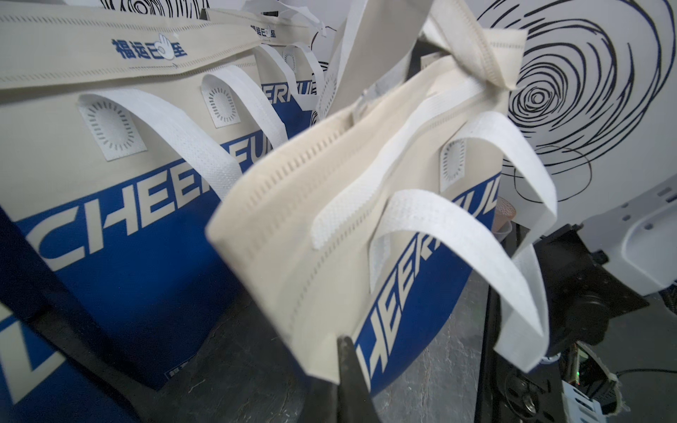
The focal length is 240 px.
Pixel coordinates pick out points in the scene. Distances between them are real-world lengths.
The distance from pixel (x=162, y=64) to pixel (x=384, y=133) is 0.165m.
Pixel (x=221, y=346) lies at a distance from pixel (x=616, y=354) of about 0.538m.
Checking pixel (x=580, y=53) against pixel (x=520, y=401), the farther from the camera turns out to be pixel (x=580, y=53).
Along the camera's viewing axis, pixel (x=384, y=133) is 0.083m out.
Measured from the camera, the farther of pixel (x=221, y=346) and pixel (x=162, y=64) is pixel (x=221, y=346).
